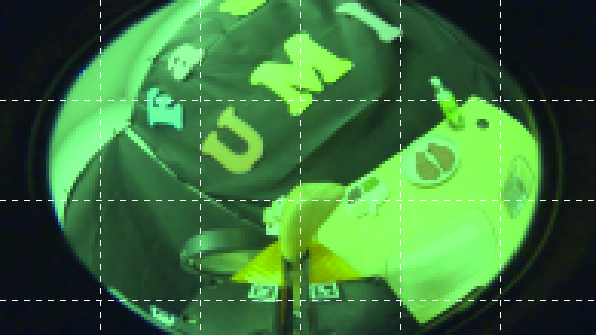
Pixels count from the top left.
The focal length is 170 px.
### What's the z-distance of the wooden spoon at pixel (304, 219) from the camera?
About 88 millimeters

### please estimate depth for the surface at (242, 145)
About 735 millimeters

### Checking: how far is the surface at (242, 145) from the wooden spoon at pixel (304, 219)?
About 716 millimeters

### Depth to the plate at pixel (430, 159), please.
About 400 millimeters

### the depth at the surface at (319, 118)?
About 651 millimeters

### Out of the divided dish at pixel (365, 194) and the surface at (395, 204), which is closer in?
The surface at (395, 204)

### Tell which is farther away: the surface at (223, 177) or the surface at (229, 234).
The surface at (223, 177)

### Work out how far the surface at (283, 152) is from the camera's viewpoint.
About 740 millimeters

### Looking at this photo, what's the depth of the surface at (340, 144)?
About 689 millimeters

